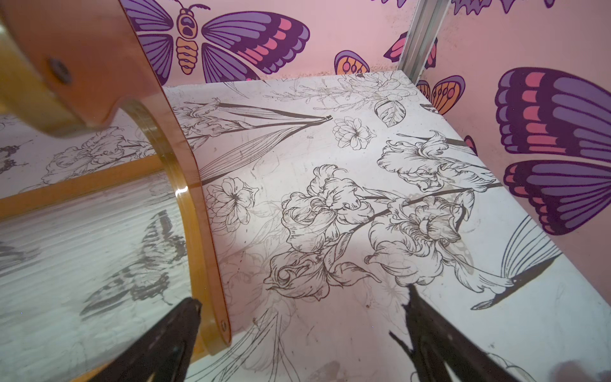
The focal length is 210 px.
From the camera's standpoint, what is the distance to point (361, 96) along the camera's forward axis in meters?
0.343

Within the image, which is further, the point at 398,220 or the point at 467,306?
the point at 398,220

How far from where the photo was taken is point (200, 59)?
37.4cm

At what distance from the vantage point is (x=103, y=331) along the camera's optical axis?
0.154 metres

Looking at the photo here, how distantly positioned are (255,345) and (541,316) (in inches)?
8.21

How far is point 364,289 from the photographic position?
170mm

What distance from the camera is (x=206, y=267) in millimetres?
141

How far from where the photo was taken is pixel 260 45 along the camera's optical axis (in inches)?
14.70

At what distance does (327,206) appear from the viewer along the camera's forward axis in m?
0.219

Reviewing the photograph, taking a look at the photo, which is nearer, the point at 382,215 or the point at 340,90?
the point at 382,215

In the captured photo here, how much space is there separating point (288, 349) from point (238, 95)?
1.080 ft

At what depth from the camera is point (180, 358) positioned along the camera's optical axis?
0.271ft

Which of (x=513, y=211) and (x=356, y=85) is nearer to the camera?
(x=513, y=211)

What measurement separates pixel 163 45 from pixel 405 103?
40.1 cm

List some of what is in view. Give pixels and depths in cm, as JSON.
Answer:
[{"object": "pink butterfly-papered wall", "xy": [529, 39], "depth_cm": 23.7}]

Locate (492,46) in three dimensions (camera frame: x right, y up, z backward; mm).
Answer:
(250, 171, -278)

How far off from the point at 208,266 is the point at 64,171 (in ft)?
0.785

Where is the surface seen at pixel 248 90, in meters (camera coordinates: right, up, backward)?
(-0.086, 0.150, -0.356)
